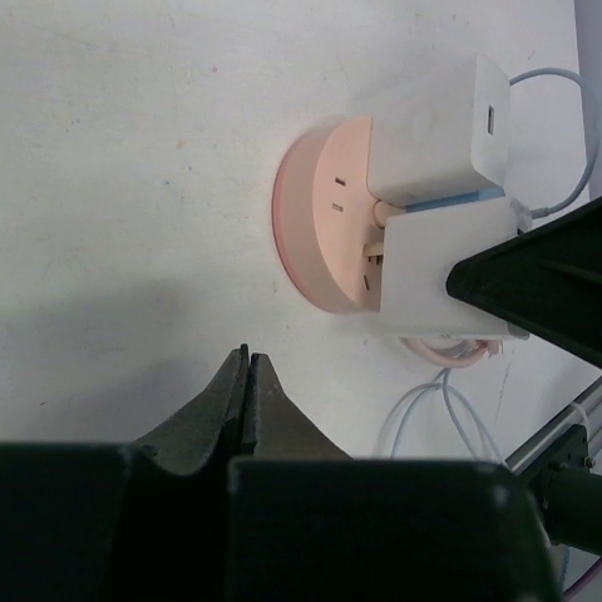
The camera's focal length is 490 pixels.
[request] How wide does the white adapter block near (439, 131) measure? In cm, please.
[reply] Approx. 6.2 centimetres.
